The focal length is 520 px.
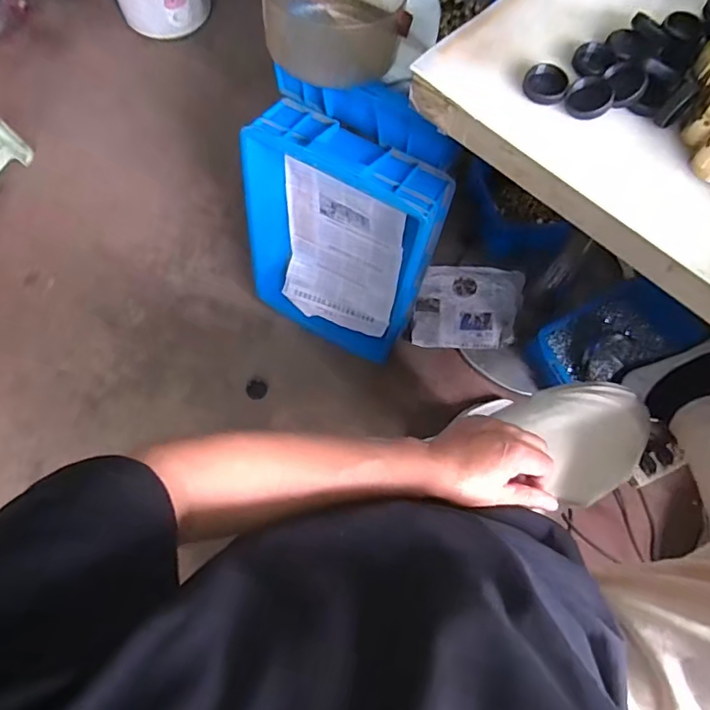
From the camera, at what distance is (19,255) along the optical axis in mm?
1344

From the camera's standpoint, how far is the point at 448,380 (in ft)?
3.992

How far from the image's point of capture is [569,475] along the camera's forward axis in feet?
1.912

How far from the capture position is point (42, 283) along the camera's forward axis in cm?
134.3

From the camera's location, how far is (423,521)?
1.306ft

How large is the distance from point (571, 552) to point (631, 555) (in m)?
0.748

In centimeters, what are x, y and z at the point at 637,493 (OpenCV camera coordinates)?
(61.0, 29.8, 111.9)

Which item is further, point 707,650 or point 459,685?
point 707,650

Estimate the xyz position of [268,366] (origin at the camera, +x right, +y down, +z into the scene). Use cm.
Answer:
(-20.6, 2.5, 124.3)

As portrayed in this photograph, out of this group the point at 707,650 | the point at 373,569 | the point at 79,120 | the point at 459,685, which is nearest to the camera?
the point at 459,685

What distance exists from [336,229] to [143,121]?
33.52 inches

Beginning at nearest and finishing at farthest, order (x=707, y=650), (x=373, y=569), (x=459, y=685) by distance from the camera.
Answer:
(x=459, y=685)
(x=373, y=569)
(x=707, y=650)

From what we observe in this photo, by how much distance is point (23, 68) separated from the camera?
1.589 metres

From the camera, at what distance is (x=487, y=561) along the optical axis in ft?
1.286

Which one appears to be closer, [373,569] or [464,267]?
[373,569]

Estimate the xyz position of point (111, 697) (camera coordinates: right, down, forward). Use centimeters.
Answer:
(-8.0, 11.2, 17.4)

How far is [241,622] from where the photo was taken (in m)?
0.237

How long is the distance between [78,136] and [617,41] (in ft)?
4.824

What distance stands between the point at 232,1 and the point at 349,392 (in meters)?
1.272

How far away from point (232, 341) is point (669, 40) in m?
0.998

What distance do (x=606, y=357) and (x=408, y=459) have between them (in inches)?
34.09

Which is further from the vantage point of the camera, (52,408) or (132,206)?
(132,206)

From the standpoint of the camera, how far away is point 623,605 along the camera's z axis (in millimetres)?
433
